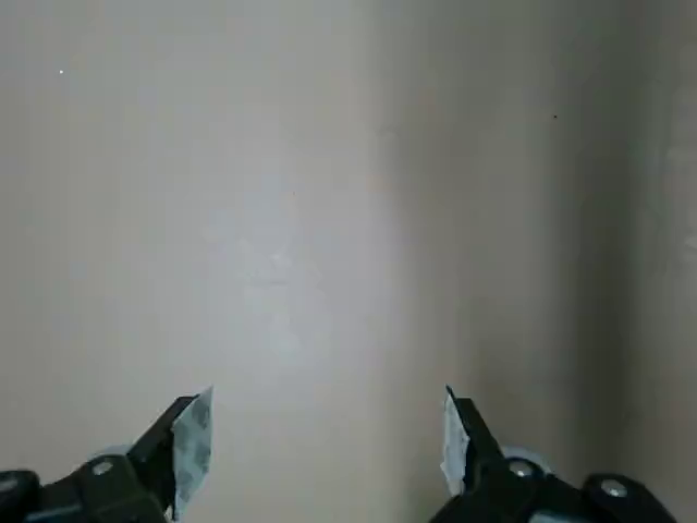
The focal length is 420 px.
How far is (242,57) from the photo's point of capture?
0.46 metres

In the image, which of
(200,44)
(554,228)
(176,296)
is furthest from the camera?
(176,296)

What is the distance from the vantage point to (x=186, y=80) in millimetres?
467

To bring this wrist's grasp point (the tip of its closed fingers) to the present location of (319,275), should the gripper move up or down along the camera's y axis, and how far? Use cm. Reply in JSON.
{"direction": "up", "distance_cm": 4.1}

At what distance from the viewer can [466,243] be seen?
50.0 cm

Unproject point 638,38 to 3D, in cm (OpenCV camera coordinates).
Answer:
(30.4, -24.1, 44.2)

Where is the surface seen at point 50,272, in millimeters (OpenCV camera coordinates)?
(-376, 7, 525)

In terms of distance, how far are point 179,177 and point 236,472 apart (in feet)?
1.33

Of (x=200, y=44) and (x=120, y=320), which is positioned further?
(x=120, y=320)

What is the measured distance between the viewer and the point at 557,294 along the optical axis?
512 millimetres

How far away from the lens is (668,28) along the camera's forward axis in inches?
17.28

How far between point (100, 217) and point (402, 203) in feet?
1.19

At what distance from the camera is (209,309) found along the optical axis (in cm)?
53.1

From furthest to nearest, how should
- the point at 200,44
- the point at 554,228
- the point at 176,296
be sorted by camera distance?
the point at 176,296, the point at 554,228, the point at 200,44

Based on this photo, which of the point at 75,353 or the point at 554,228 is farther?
the point at 75,353

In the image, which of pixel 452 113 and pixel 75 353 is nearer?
pixel 452 113

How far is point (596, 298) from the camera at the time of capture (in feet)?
1.68

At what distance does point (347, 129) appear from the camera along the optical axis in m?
0.47

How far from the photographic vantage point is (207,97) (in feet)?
1.54

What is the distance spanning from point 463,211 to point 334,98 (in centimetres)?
19.4

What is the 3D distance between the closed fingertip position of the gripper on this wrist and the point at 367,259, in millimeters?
360

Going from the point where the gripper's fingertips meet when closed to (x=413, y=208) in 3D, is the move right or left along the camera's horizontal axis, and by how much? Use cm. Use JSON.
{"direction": "right", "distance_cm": 8.1}

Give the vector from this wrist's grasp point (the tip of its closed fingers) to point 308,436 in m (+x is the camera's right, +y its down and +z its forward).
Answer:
(-0.048, 0.178, 0.414)

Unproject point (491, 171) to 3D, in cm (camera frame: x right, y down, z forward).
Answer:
(16.1, -10.9, 48.0)

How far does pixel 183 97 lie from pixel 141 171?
0.10 metres

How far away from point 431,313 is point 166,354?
0.35m

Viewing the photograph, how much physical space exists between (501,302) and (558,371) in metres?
0.12
